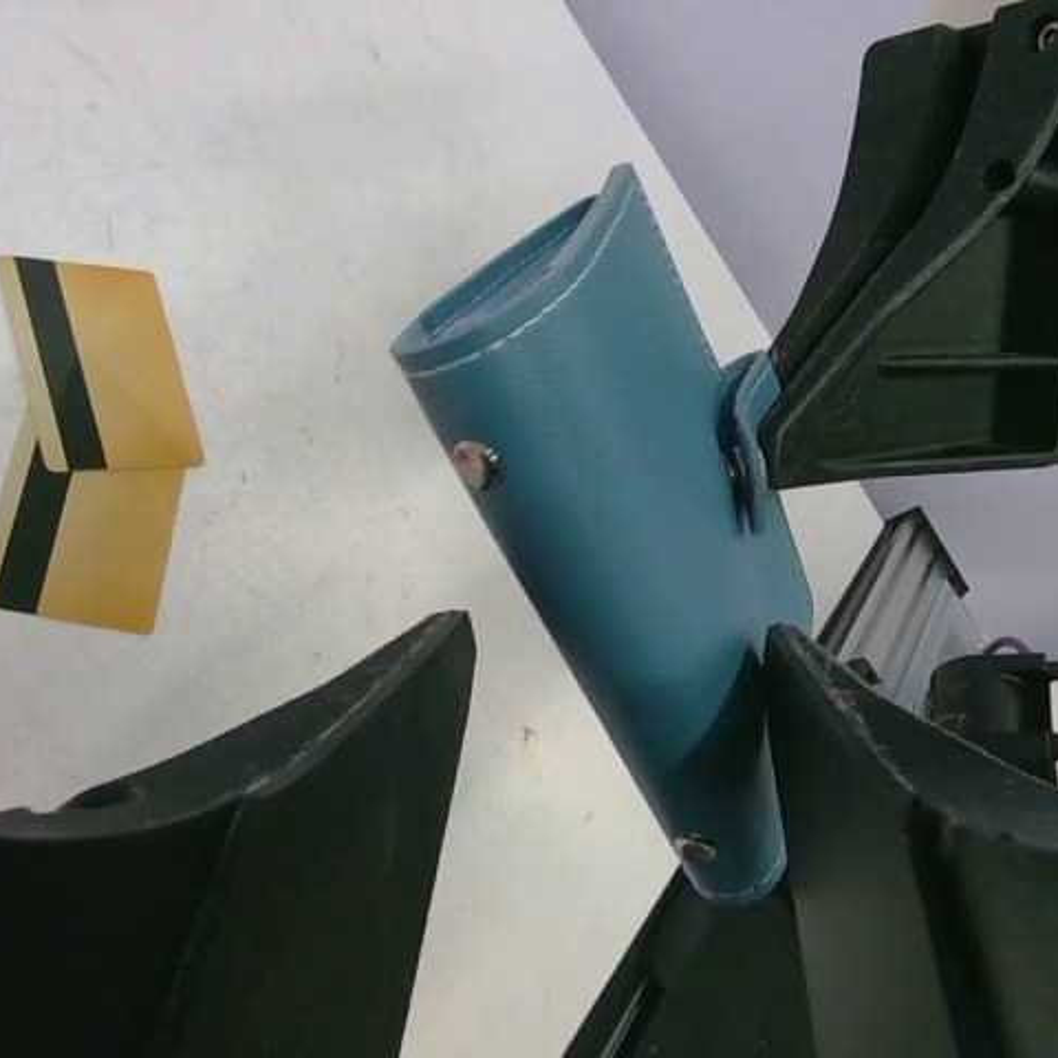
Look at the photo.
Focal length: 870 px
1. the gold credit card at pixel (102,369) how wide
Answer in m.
Somewhere near 0.05 m.
